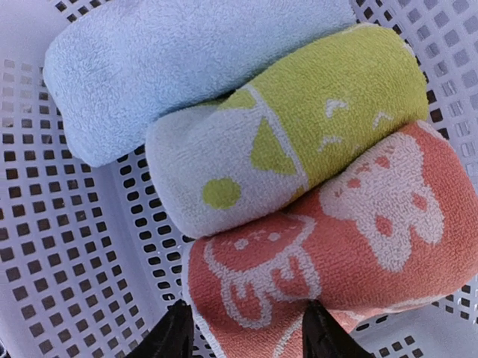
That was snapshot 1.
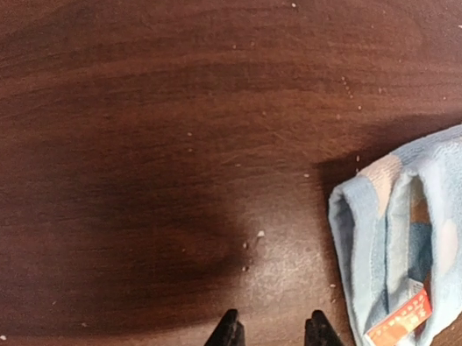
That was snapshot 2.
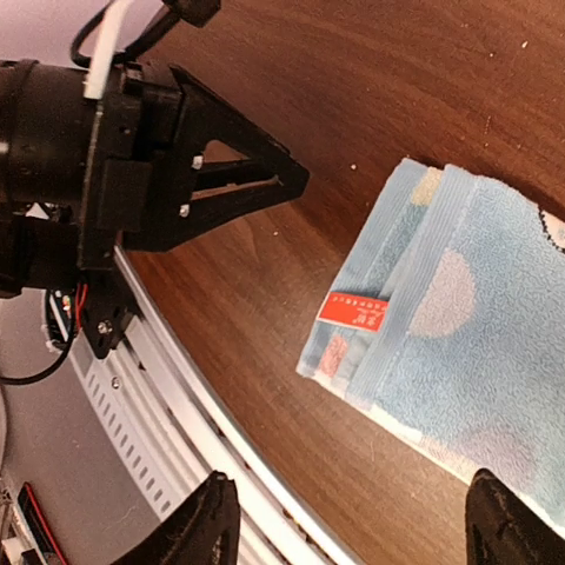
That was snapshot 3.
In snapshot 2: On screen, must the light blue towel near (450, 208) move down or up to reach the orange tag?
down
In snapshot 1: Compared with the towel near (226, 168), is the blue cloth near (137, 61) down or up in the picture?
up
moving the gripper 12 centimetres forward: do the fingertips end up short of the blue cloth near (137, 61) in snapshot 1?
no
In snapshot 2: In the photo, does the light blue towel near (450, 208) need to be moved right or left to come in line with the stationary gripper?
left
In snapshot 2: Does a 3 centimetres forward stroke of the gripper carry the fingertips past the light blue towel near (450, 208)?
no
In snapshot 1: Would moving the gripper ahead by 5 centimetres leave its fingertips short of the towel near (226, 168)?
no
